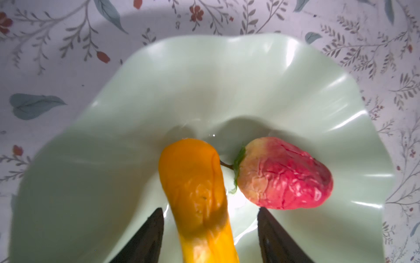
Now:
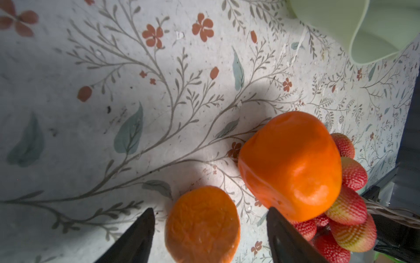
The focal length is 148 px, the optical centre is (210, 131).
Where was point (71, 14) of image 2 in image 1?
out of view
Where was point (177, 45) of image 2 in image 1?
out of view
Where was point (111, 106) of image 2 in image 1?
out of view
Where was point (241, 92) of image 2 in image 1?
out of view
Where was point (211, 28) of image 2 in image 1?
out of view
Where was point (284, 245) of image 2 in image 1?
on the gripper
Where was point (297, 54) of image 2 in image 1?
out of view
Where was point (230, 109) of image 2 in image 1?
out of view
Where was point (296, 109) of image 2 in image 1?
out of view
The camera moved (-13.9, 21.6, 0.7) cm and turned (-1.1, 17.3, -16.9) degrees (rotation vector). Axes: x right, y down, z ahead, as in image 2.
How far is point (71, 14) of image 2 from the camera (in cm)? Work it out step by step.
In image 1: out of view, so can't triangulate
Depth ≈ 7.3 cm
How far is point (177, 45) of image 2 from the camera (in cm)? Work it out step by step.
In image 1: out of view, so can't triangulate
Depth ≈ 9.9 cm
